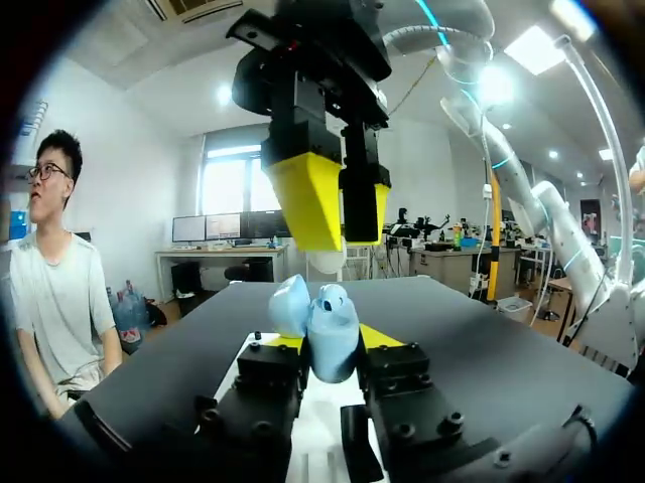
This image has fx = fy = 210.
What is the distance between the camera and the pale-blue earbud case?
(a) 20cm
(b) 2cm
(c) 9cm
(d) 4cm
Answer: (c)
Does the pale-blue earbud case measure less than 3.8cm from side to side?
(a) Yes
(b) No
Answer: (a)
